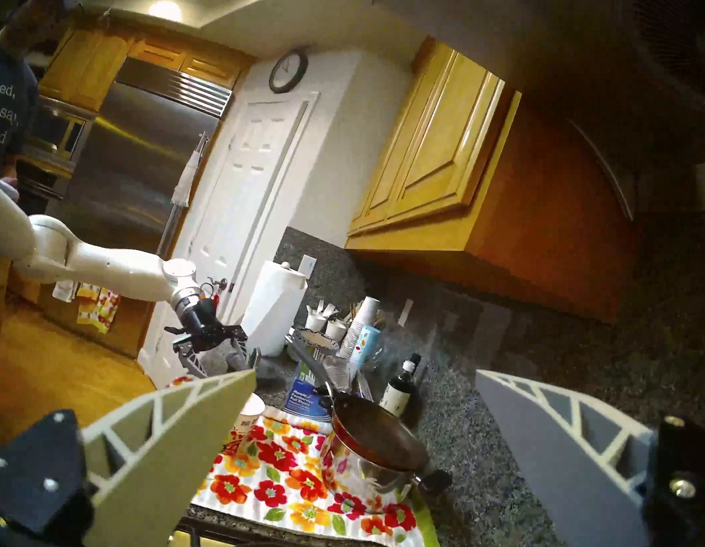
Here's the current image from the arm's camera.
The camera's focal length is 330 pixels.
Between the spot at (307,429) and the spot at (347,73), the nearer to the camera turns out to be the spot at (307,429).
In this image, the depth of the spot at (666,194) is roughly 14.0 in.
The range from the camera to the spot at (144,385) is 80.3 in.
The spot at (230,384) sits 3.7 in from the camera.
Relative to the camera, the spot at (302,78) sits at a depth of 74.3 in.
Measured from the camera, the spot at (566,501) is 2.4 in away.
From the spot at (666,194) to the spot at (144,385) it is 103.7 in.
